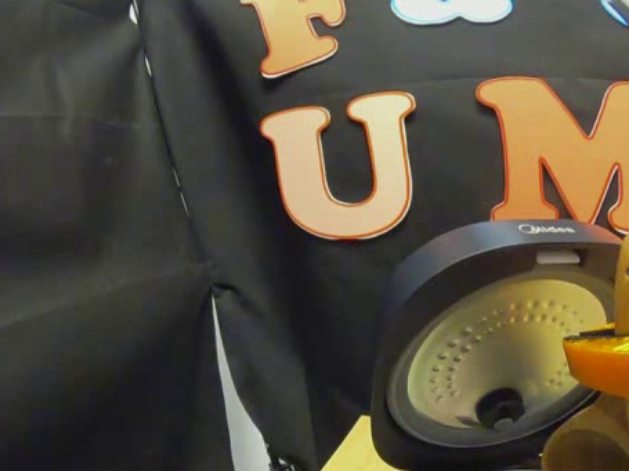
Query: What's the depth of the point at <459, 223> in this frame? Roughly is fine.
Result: 739 mm
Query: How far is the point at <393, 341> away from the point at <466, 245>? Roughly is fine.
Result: 82 mm
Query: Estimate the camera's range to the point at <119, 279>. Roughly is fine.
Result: 728 mm
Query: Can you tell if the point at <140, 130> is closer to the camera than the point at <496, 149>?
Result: no
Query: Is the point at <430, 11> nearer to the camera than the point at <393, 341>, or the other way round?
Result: the point at <393, 341>
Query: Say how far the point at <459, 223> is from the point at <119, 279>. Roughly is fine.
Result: 605 mm
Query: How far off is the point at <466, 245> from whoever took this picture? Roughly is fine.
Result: 252 mm
